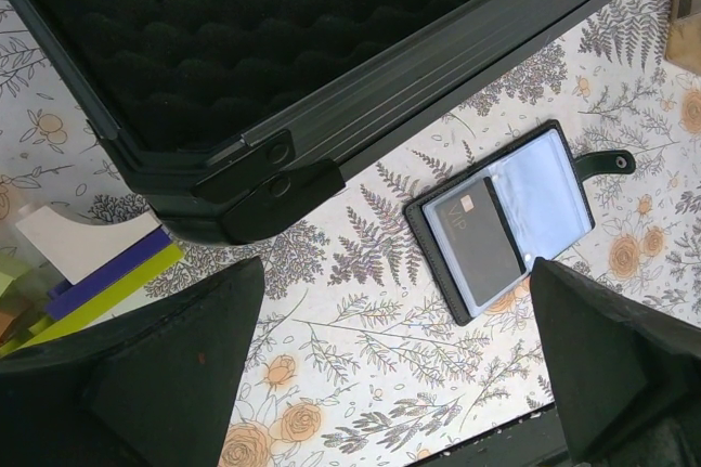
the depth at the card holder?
approximately 361 mm
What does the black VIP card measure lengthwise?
approximately 84 mm
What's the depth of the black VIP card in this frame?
approximately 347 mm
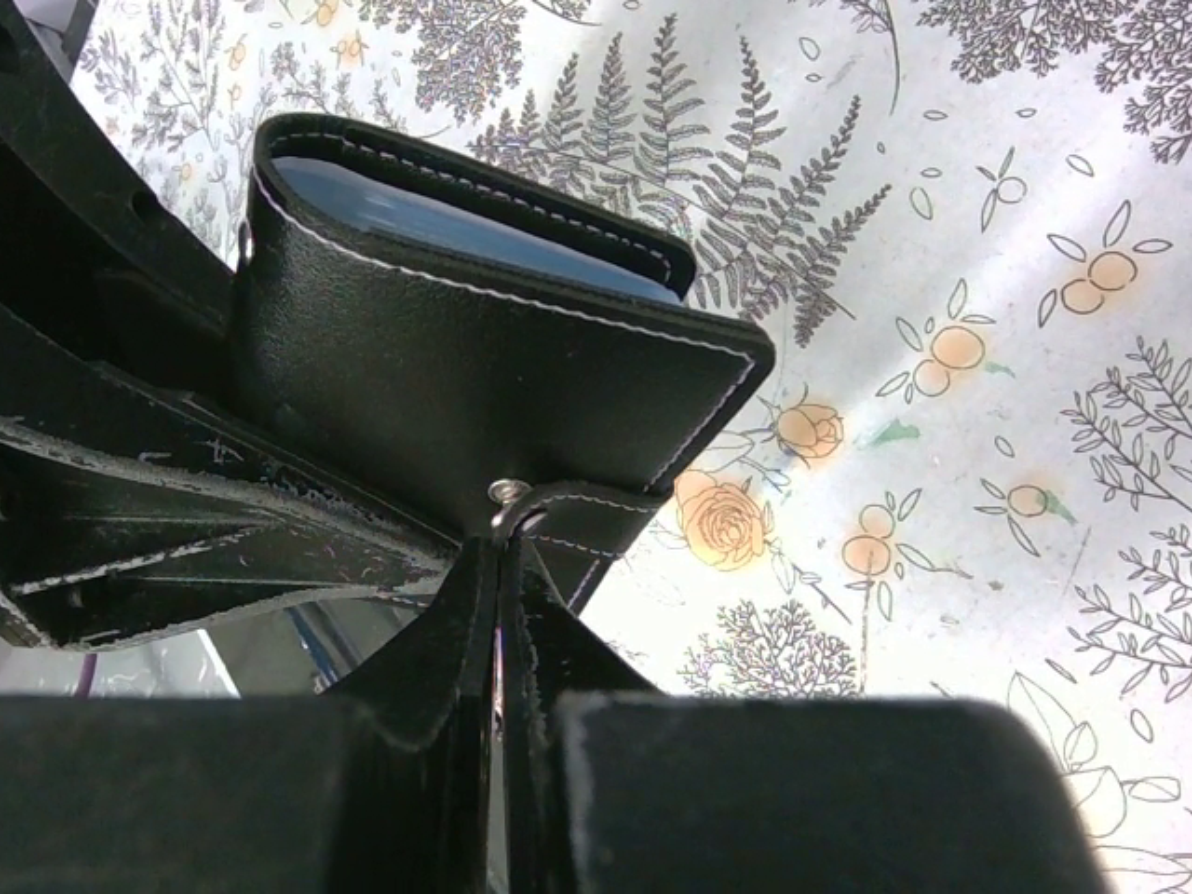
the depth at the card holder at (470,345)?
approximately 115 mm
